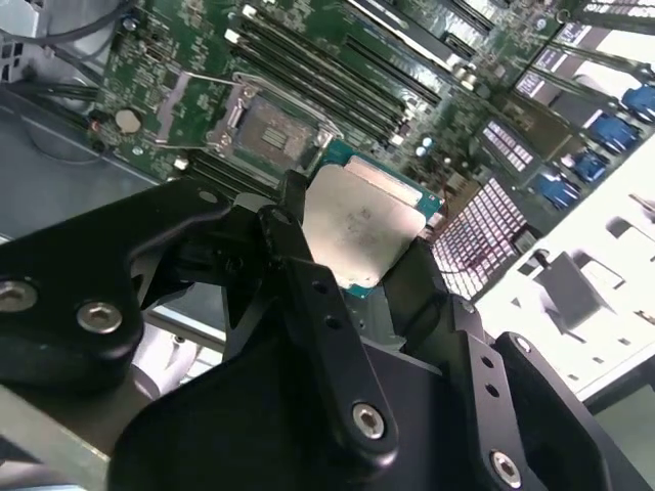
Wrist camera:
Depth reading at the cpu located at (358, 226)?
5.6 inches
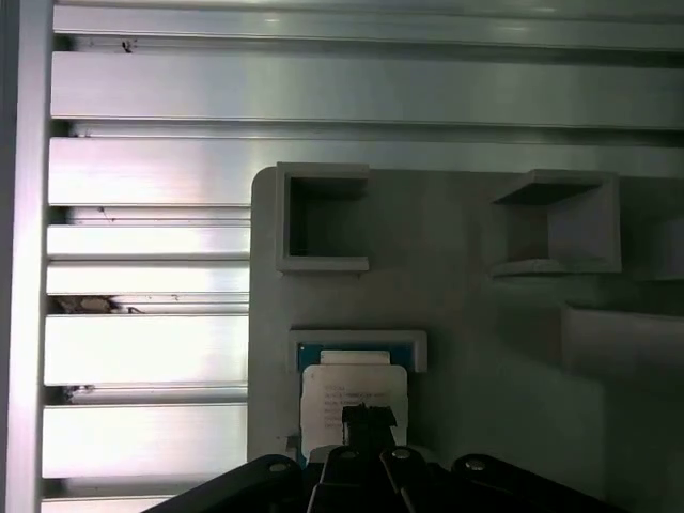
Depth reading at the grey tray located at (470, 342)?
7.4 inches
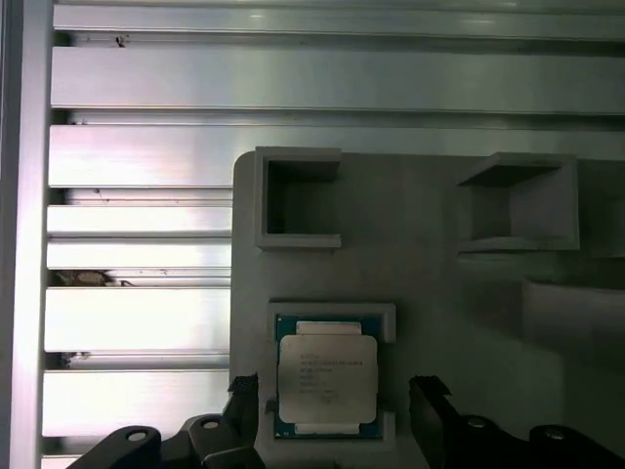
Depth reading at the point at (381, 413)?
6.7 inches
